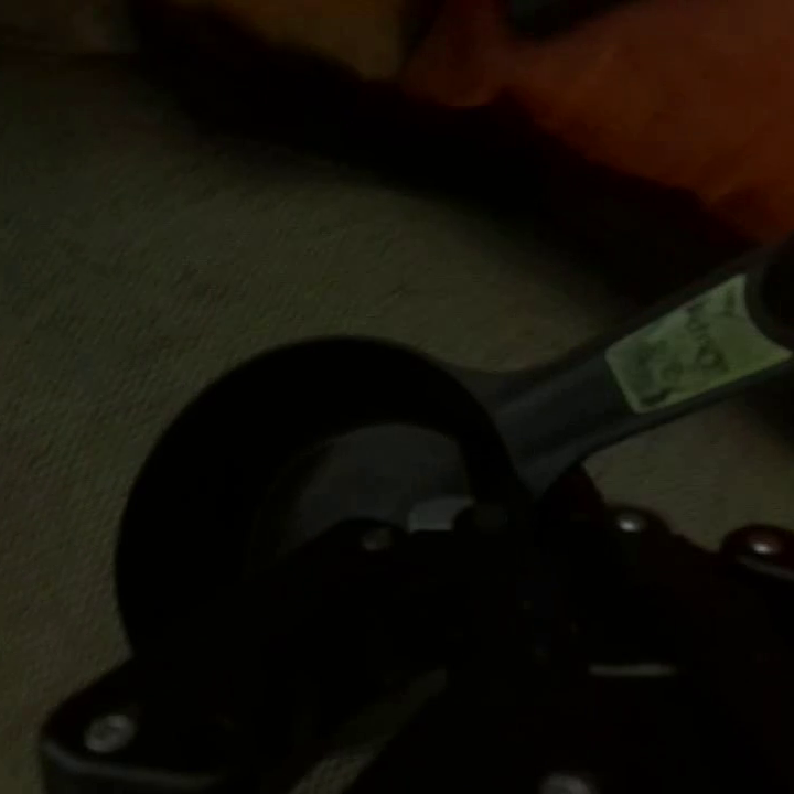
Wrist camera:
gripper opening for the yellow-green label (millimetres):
15
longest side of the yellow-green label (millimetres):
24
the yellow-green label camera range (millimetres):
137
